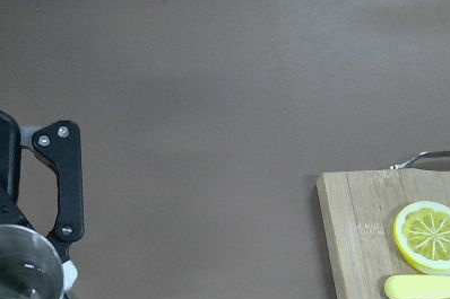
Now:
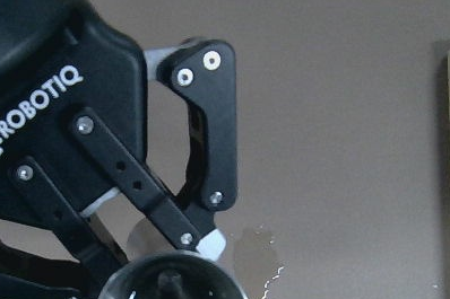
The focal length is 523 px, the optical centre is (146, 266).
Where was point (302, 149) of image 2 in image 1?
[210, 249]
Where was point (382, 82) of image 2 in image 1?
[269, 202]
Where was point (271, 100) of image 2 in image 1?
[185, 213]
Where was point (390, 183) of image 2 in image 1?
[284, 276]
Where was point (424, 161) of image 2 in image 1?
[309, 260]
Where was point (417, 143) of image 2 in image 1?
[302, 246]
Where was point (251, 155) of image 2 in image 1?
[169, 252]
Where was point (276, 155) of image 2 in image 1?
[190, 252]
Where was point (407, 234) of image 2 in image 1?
out of view
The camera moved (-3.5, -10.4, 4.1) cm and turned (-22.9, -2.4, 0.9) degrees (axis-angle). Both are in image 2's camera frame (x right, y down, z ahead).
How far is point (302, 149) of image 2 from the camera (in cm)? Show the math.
Same point in image 1: (210, 249)
Lens distortion: small
Corrected for the turn = (210, 249) rotated by (22.9, 2.4, -0.9) degrees = (238, 22)
Shift in y = 22 − 149 = -127 px
Pixels from centre = 22 − 266 = -244 px
Depth = (focal length × move down − pixels from centre × move ahead) ÷ shift = (523 × (-10.4) − (-244) × 4.1) ÷ (-127) = (-5439.2 − (-1000.4)) ÷ (-127) = -4438.8 ÷ (-127) = 35.0 cm
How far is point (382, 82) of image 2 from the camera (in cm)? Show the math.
Same point in image 1: (269, 202)
Lens distortion: small
Corrected for the turn = (269, 202) rotated by (22.9, 2.4, -0.9) degrees = (310, -39)
Shift in y = -39 − 82 = -121 px
Pixels from centre = -39 − 266 = -305 px
Depth = (focal length × move down − pixels from centre × move ahead) ÷ shift = (523 × (-10.4) − (-305) × 4.1) ÷ (-121) = (-5439.2 − (-1250.5)) ÷ (-121) = -4188.7 ÷ (-121) = 34.6 cm
